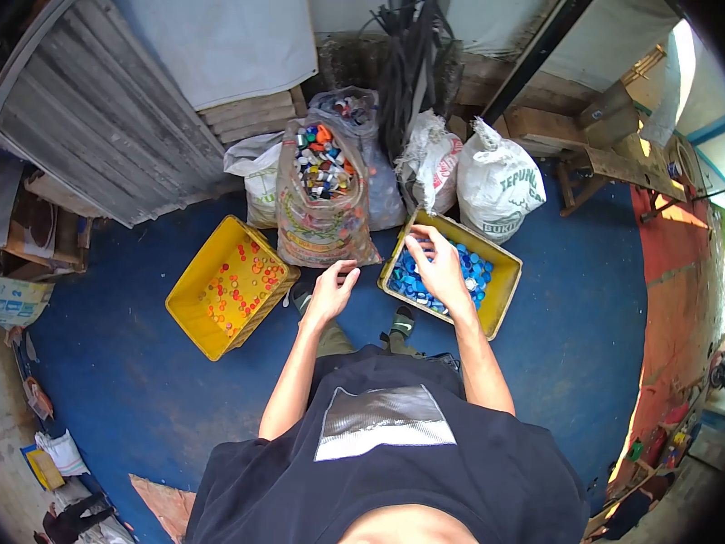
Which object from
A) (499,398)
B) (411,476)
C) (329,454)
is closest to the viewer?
(411,476)

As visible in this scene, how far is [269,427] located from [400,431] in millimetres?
262

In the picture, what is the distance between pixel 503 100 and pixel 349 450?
4.610ft

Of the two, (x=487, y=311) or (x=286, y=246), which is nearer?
(x=286, y=246)

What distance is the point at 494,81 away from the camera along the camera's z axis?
3.783 ft

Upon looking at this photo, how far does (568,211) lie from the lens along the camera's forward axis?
150.1cm

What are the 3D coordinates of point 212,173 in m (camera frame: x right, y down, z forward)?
(-0.795, -0.531, 1.263)

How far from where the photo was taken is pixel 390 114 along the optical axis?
76.6cm

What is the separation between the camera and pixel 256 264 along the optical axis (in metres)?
1.477

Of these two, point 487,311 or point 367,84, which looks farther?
point 487,311

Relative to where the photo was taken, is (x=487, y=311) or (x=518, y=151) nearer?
(x=518, y=151)

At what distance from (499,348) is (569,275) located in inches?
30.03

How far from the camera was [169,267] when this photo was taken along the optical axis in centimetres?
155.1

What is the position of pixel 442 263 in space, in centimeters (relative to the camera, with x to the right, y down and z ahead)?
(12.8, -1.4, 43.1)

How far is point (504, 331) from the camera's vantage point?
4.826 ft

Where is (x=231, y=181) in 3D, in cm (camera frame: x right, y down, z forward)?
(-74.3, -52.3, 140.9)

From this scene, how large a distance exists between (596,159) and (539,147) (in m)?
0.509

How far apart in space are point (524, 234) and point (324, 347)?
1389 millimetres

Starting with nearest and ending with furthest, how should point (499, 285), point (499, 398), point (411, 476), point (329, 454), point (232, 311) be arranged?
point (411, 476) → point (329, 454) → point (499, 398) → point (499, 285) → point (232, 311)

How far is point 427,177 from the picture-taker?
3.338 feet

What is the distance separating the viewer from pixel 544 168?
1.616m

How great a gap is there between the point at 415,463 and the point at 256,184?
1.201 m

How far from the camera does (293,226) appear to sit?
999mm
